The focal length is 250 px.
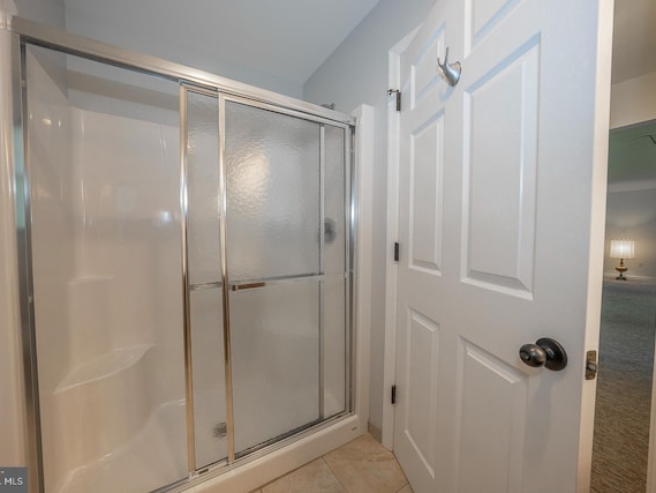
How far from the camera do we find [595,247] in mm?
538

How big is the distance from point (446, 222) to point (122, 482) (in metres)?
1.71

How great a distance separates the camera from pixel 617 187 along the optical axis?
4085 mm

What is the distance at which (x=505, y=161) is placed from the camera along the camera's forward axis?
0.70m

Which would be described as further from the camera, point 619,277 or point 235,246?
point 619,277

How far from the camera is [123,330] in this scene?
146 centimetres

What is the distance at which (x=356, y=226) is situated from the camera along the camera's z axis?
1469 mm

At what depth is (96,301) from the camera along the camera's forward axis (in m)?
1.37

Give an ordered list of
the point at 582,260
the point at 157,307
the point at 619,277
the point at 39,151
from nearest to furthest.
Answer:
the point at 582,260, the point at 39,151, the point at 157,307, the point at 619,277

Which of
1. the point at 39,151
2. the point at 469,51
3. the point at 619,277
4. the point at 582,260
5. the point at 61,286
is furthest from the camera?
the point at 619,277

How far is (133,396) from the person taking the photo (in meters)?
1.38

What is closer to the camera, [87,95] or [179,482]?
[179,482]

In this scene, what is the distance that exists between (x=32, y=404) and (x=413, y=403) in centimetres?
141

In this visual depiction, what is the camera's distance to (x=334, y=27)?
154 cm

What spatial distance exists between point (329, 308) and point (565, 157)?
121 centimetres

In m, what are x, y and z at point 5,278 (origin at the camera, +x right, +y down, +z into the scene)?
(-0.94, 0.09, 0.70)

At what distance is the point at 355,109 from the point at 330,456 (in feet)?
6.37

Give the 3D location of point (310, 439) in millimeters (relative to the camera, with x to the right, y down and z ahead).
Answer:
(-96, 1006, 1329)

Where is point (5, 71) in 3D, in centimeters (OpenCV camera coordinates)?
(-93, -50, 69)

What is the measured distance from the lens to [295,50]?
1.72m

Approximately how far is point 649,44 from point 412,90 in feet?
5.70

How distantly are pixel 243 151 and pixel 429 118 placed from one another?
0.82 m

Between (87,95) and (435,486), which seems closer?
(435,486)
